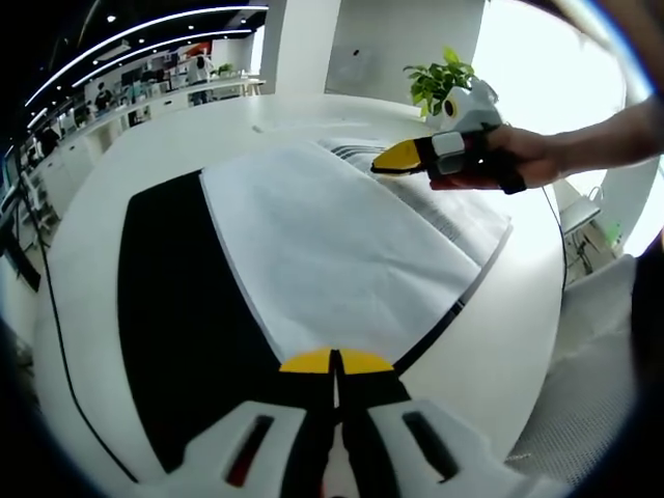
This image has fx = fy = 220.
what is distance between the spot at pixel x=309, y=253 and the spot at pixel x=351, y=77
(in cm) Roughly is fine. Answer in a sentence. A string stretched from the spot at pixel x=309, y=253 to the spot at pixel x=351, y=77 would measure 348 cm.
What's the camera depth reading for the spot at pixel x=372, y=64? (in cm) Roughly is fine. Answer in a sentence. In this image, the depth of the spot at pixel x=372, y=64 is roughly 219 cm.
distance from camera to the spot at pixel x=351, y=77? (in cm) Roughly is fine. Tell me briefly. The depth of the spot at pixel x=351, y=77 is 252 cm.
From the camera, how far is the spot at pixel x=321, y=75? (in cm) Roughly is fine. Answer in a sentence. The spot at pixel x=321, y=75 is at a depth of 223 cm.
